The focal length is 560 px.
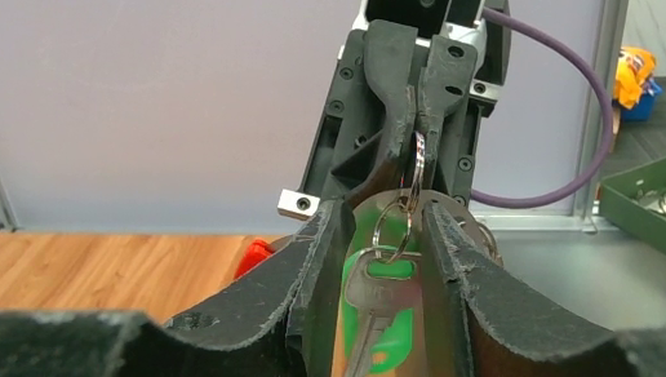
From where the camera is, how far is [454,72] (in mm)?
232

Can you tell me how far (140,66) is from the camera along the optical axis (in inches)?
34.77

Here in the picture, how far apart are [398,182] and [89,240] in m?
0.899

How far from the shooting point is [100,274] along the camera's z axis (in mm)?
881

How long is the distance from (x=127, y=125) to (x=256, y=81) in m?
0.236

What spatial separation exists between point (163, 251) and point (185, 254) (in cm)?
4.0

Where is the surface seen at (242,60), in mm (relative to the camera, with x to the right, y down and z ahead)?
(-137, -197, 856)

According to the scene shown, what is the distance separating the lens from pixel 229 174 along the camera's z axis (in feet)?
3.164

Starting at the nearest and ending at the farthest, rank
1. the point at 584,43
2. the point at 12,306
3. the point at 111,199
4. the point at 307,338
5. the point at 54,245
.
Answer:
the point at 307,338
the point at 584,43
the point at 12,306
the point at 54,245
the point at 111,199

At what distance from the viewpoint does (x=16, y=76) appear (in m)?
0.919

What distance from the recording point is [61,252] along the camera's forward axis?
36.86 inches

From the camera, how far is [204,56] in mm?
860

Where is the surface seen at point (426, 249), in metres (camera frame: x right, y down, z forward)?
(0.022, 0.014, 0.127)

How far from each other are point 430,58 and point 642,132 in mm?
3253

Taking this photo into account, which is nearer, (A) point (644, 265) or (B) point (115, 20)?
(A) point (644, 265)

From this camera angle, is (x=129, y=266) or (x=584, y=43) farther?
(x=129, y=266)

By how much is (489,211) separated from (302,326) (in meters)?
0.900

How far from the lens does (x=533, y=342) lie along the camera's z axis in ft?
0.213

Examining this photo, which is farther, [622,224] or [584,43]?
[622,224]

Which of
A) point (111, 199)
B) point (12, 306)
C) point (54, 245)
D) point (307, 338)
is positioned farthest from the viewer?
point (111, 199)

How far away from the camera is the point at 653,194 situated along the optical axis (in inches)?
36.67

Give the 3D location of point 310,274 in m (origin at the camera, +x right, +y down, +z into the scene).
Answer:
(-0.004, 0.015, 0.098)

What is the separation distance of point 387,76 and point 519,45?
64.3 centimetres
